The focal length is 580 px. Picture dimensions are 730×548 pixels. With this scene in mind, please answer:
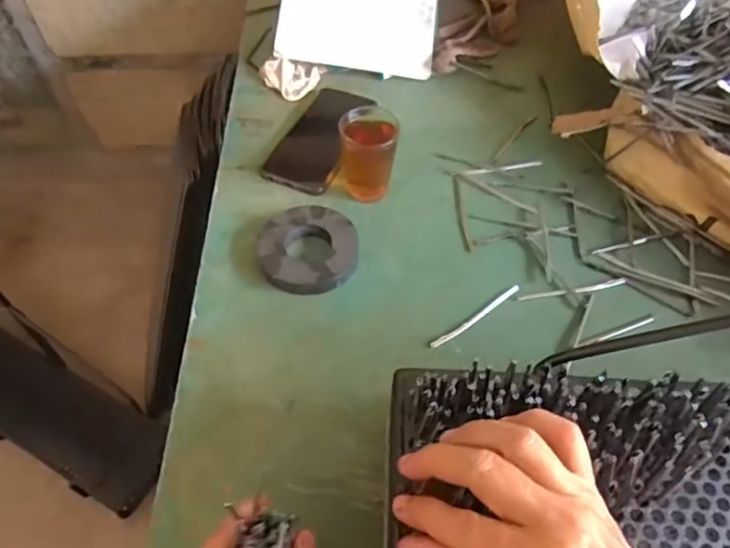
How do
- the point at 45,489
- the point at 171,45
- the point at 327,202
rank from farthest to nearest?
the point at 171,45, the point at 45,489, the point at 327,202

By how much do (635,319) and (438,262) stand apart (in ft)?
0.61

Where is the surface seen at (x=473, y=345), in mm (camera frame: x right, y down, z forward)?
(95, 62, 507)

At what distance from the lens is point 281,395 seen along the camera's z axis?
1.544 feet

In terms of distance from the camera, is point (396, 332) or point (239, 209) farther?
point (239, 209)

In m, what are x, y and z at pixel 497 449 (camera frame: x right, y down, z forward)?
(0.063, 0.084, 0.277)

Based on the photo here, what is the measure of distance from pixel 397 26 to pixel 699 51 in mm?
353

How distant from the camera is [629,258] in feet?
1.84

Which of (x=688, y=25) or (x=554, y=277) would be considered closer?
(x=554, y=277)

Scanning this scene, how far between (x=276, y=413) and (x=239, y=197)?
0.25 m

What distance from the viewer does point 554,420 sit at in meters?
0.29

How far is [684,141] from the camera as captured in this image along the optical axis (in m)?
0.56

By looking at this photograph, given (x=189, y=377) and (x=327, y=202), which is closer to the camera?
(x=189, y=377)

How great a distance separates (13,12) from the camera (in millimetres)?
1127

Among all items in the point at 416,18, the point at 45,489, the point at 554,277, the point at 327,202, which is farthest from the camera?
the point at 45,489

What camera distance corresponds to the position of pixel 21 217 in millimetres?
1418

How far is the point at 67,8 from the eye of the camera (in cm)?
112.1

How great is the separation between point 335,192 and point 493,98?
25.3cm

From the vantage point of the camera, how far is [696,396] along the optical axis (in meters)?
0.34

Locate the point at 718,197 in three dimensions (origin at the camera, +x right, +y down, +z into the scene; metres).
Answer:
(0.333, -0.072, 0.544)

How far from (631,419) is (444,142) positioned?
409mm

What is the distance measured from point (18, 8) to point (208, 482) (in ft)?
3.67

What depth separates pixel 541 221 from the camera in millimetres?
589
